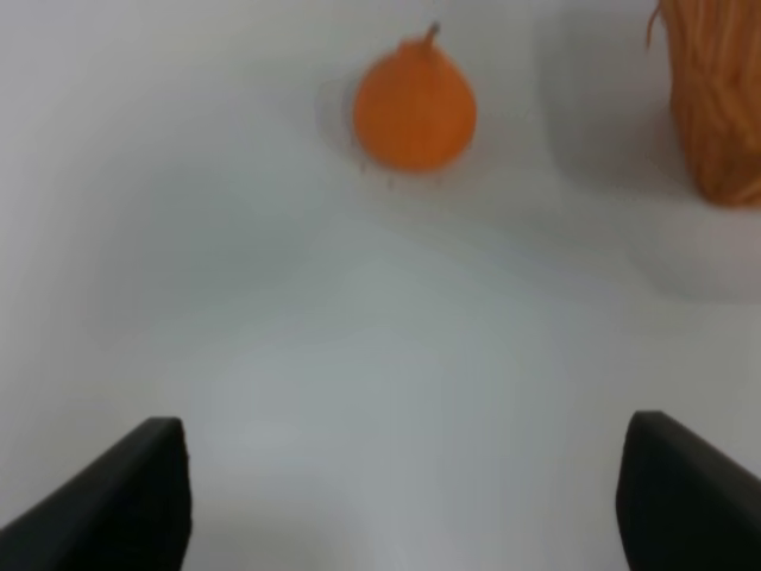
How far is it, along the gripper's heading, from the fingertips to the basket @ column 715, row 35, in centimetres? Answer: 34.6 cm
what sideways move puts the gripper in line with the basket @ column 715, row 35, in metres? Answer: Right by 0.190 m
